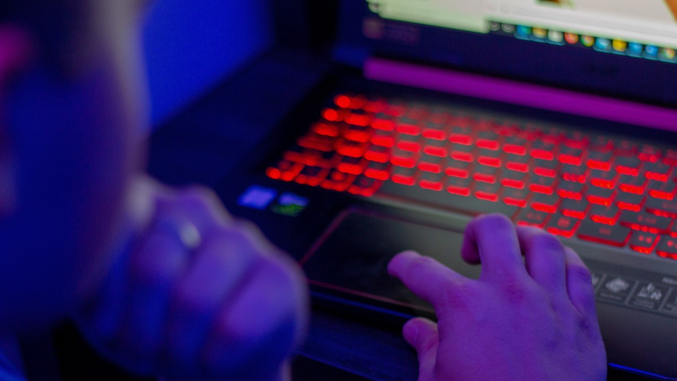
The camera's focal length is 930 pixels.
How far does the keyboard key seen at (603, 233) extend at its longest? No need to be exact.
0.03 meters
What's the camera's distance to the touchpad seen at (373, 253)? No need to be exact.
0.53 meters
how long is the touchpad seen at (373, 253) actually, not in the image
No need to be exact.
0.10 meters
